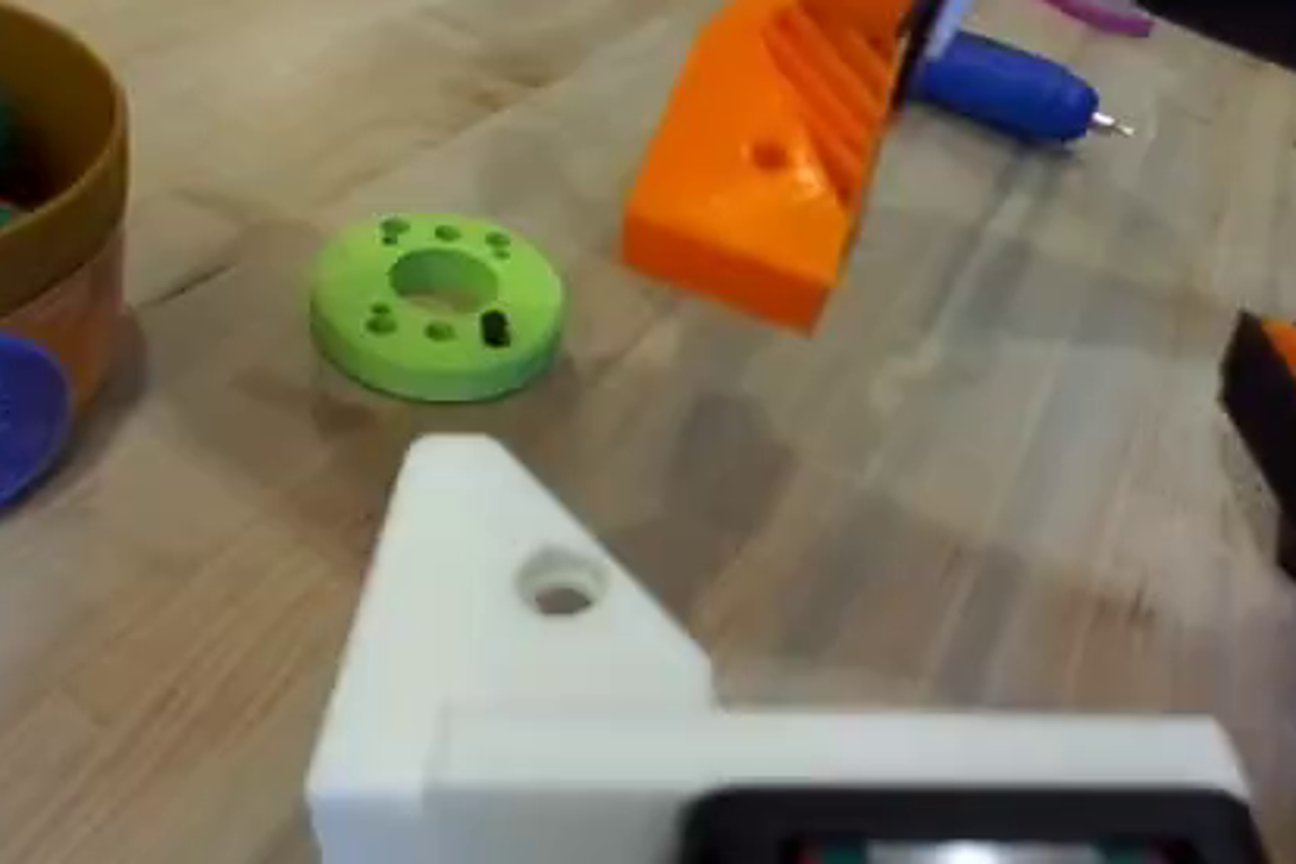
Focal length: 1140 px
<question>Jaw opening for the lime-green disc?
[1] 85 mm
[2] 216 mm
[3] 53 mm
[4] 135 mm</question>
<answer>[1]</answer>
<question>If you measured straight from the screwdriver @ (993, 82) to the lime-green disc @ (436, 311) with a ruler, what would you get?
[1] 223 mm
[2] 135 mm
[3] 369 mm
[4] 611 mm</question>
<answer>[3]</answer>
<question>I'd like the distance from the camera to the lime-green disc.
[1] 768 mm
[2] 412 mm</question>
<answer>[2]</answer>
